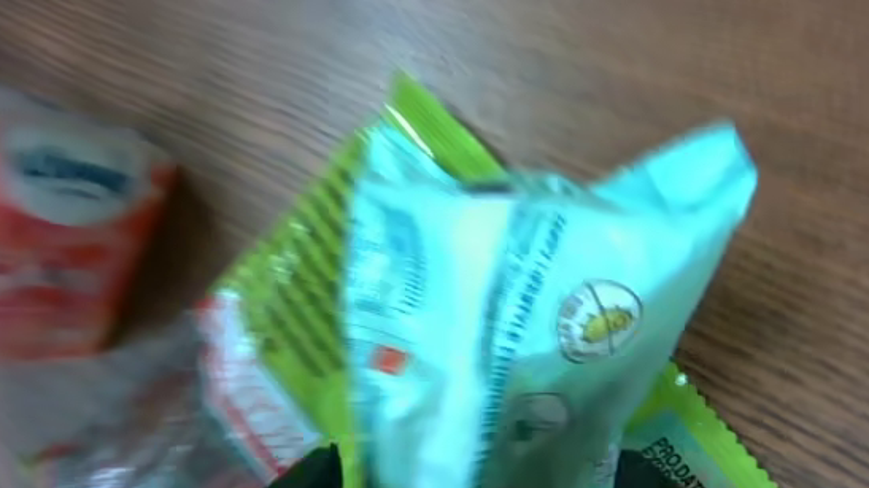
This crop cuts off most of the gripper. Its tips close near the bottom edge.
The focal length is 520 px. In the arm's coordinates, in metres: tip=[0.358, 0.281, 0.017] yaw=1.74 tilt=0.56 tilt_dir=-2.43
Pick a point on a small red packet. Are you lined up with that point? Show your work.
Small red packet: pixel (73, 180)
Where the gripper would land: (516, 434)
Gap right in the image: about -0.115 m
Gap up in the image: about 0.064 m
Image right, in the arm's axes = (cos(yaw), sin(yaw)) = (cos(1.74), sin(1.74)) = (-0.168, 0.986)
Image up, in the arm's axes = (-sin(yaw), cos(yaw)) = (-0.986, -0.168)
Move = gap right * image right + gap up * image up = -0.115 * (-0.168, 0.986) + 0.064 * (-0.986, -0.168) = (-0.044, -0.124) m
New position = tip + move = (0.358, 0.281) + (-0.044, -0.124) = (0.314, 0.157) m
Distance to move = sqrt((-0.044)^2 + (-0.124)^2) = 0.132 m
Lined up (within 0.02 m)? 0.132 >= 0.02, so no
